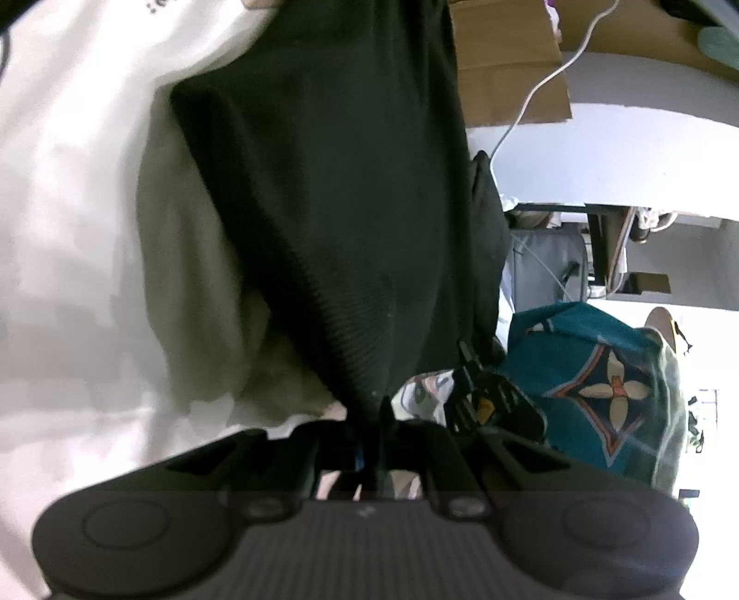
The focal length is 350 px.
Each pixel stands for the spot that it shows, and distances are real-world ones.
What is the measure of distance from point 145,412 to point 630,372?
2.128 ft

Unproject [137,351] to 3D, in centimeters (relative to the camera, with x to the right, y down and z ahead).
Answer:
(-9.7, 1.3, 12.1)

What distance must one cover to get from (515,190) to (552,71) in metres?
0.313

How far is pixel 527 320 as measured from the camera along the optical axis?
2.025 ft

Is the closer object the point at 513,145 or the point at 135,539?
the point at 135,539

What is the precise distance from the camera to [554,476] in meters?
0.064

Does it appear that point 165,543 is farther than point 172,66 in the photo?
No

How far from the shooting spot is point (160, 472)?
64 millimetres

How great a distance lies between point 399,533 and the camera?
0.052 metres

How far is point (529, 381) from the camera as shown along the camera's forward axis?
54.3cm

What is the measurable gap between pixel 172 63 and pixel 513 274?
1.102 meters

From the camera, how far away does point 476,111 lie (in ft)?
1.752

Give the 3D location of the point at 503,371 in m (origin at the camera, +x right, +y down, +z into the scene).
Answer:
(0.255, 0.092, 0.594)

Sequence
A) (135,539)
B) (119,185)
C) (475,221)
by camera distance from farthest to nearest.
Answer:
(475,221), (119,185), (135,539)

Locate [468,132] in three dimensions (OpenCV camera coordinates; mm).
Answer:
(204, -377, 583)

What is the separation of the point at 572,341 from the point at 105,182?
0.647 meters

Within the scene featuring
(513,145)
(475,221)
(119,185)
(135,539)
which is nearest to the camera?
(135,539)

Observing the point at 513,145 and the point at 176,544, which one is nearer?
the point at 176,544

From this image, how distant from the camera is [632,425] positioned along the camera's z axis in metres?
0.424

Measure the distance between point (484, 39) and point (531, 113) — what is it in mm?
164

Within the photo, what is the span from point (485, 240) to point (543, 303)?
667mm

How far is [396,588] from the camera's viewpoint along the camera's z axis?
0.128 feet

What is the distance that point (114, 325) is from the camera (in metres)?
0.111
